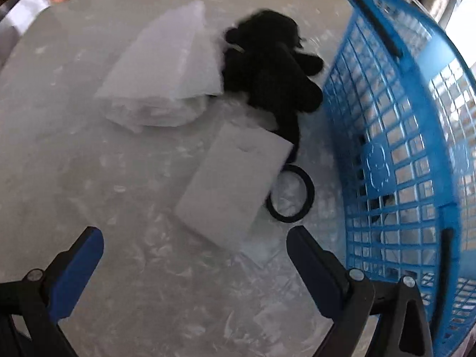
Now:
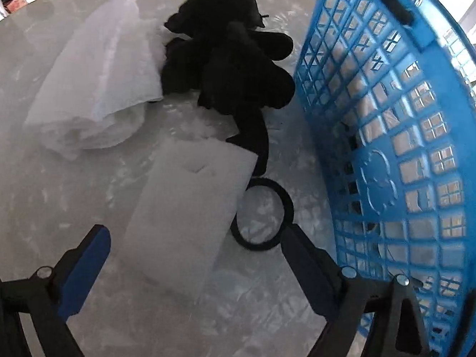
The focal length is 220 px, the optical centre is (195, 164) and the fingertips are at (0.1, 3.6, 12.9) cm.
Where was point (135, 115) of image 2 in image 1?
[198, 103]
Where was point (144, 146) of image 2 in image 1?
[200, 130]
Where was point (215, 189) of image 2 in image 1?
[260, 166]
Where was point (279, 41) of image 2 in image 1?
[313, 61]
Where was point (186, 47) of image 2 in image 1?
[241, 58]
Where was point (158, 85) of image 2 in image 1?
[220, 83]
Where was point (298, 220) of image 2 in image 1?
[314, 209]
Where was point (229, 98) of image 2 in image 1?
[274, 100]
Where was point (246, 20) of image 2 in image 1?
[289, 42]
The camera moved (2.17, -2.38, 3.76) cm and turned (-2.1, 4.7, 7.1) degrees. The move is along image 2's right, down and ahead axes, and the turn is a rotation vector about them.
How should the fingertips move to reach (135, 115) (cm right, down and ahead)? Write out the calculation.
Same point in image 1: (198, 103)
Lens distortion: small
Corrected for the turn = (198, 103) rotated by (2.1, -4.7, -7.1) degrees = (172, 95)
Disparity in x = 172 - 135 = 37 px
Pixels from centre = 172 - 195 = -23 px
Depth = (focal length * move right - pixels from centre * move ahead) / disparity = (220 * 2.17 - (-23) * 3.76) / 37 = (477.4 - (-86.48)) / 37 = 563.88 / 37 = 15.2 cm
Right of the camera ≈ -4.4 cm
Down from the camera ≈ -3.6 cm
Offset = (right, down, depth) - fingertips = (-4.4, -3.6, 15.2) - (0.1, 3.6, 12.9) = (-4.5, -7.2, 2.3) cm
Between the fingers? no
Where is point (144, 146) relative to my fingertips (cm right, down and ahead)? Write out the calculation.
Same point in image 1: (200, 130)
Lens distortion: small
Corrected for the turn = (200, 130) rotated by (2.1, -4.7, -7.1) degrees = (177, 122)
Disparity in x = 177 - 144 = 33 px
Pixels from centre = 177 - 195 = -18 px
Depth = (focal length * move right - pixels from centre * move ahead) / disparity = (220 * 2.17 - (-18) * 3.76) / 33 = (477.4 - (-67.68)) / 33 = 545.08 / 33 = 16.5 cm
Right of the camera = (x - centre x) * depth / focal length = (144 - 195) * 16.5 / 220 = -3.8 cm
Down from the camera = (y - centre y) * depth / focal length = (146 - 164) * 16.5 / 220 = -1.4 cm
Offset = (right, down, depth) - fingertips = (-3.8, -1.4, 16.5) - (0.1, 3.6, 12.9) = (-3.9, -5.0, 3.6) cm
Between the fingers? no
